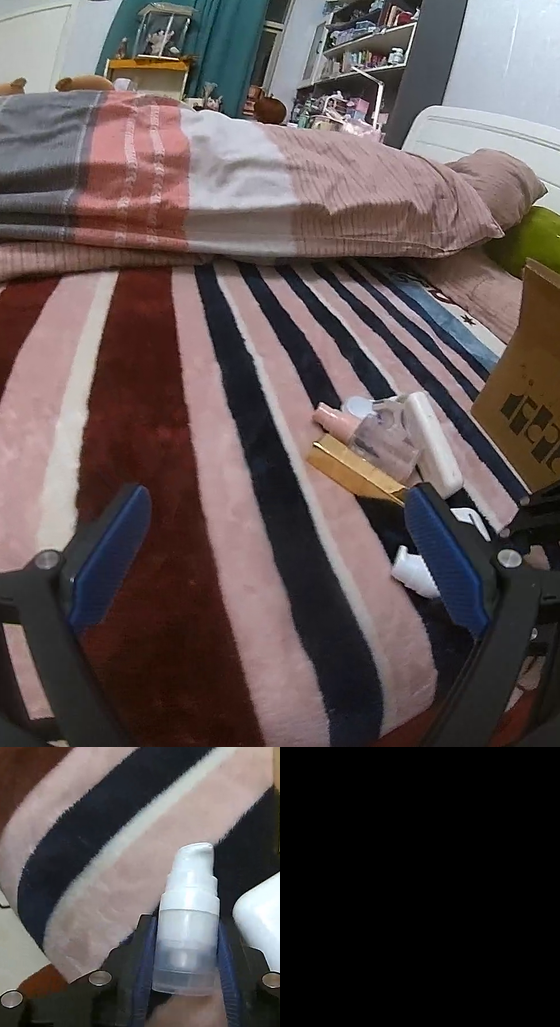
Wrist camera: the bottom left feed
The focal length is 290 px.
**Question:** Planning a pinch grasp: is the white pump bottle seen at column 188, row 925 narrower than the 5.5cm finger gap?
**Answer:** Yes

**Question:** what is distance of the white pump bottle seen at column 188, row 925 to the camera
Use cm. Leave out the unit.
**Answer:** 10.7

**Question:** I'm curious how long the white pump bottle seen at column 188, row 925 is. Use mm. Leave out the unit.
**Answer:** 63

